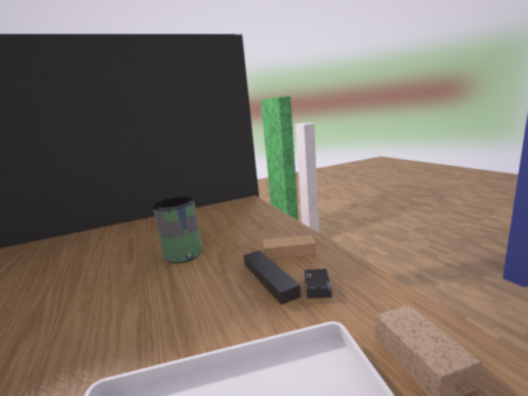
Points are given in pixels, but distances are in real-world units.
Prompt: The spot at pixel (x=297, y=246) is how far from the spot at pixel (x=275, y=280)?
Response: 111 mm.

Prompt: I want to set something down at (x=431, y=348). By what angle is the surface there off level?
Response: 0°.

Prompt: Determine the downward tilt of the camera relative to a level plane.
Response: 16°.

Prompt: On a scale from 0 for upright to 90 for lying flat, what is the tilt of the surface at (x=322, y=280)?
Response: 90°.

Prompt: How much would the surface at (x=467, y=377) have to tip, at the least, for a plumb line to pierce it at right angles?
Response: 90°.

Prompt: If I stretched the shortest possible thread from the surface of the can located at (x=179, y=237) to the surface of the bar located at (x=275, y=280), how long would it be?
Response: 101 mm.

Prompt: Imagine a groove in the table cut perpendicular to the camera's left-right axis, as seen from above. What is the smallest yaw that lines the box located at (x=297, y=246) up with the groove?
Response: 90°.

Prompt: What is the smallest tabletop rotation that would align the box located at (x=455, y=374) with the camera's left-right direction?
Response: 74°.

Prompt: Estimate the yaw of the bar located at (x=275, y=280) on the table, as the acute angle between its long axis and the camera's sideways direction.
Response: 64°.

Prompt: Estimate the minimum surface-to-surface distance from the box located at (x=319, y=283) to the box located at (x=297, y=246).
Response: 73 mm.

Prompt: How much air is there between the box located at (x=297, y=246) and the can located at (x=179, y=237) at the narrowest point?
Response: 122 mm.

